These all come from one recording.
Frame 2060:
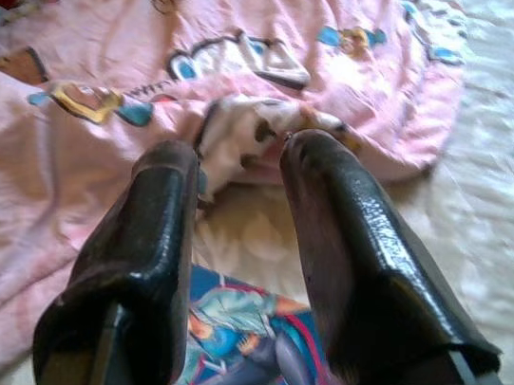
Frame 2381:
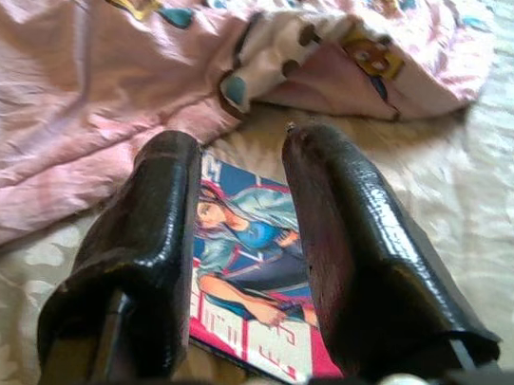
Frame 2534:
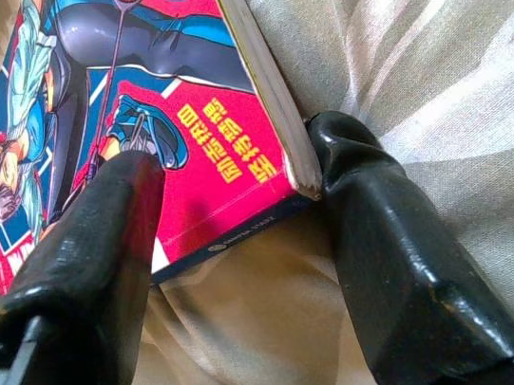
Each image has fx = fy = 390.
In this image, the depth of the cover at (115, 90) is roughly 5.4 in.
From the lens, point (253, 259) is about 4.3 in away.
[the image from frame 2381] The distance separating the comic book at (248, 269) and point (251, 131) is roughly 5.7 in.
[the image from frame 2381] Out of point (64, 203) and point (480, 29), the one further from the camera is point (480, 29).
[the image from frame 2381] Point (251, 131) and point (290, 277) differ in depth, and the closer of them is point (290, 277).
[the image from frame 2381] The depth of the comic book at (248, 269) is 10.3 in.
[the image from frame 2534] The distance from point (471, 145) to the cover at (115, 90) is 4.5 in.
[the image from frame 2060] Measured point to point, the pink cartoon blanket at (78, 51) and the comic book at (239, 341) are 15.8 in apart.
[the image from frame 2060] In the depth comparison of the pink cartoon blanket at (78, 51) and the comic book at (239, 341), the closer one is the comic book.
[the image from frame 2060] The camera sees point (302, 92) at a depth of 17.7 in.
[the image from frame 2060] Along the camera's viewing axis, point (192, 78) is 18.1 in out.
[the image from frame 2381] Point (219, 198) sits 11.6 in from the camera.
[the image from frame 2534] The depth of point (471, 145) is 3.1 in.
